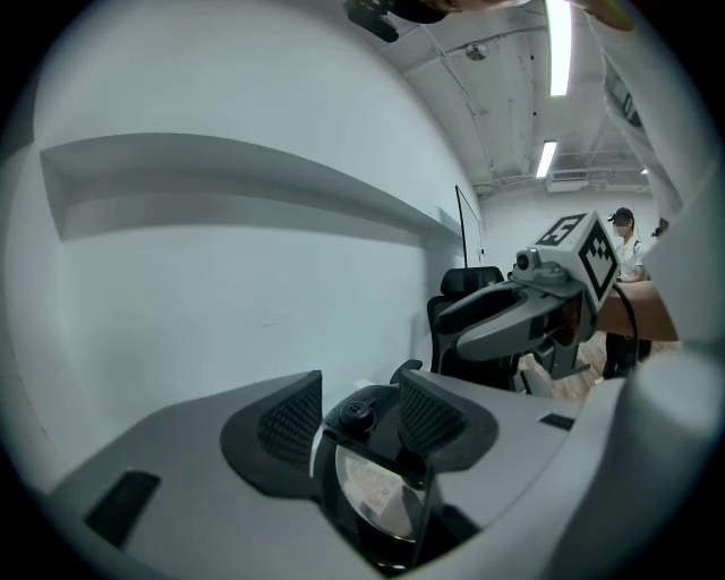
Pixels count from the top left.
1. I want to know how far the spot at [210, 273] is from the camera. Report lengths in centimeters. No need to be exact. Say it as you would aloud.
Thirty-five centimetres
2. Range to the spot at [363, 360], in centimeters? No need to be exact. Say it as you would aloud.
Seventy-four centimetres
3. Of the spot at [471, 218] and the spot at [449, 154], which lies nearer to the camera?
The spot at [471, 218]
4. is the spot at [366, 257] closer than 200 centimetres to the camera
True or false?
True
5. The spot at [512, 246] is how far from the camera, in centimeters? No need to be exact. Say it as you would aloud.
Three hundred thirty-two centimetres
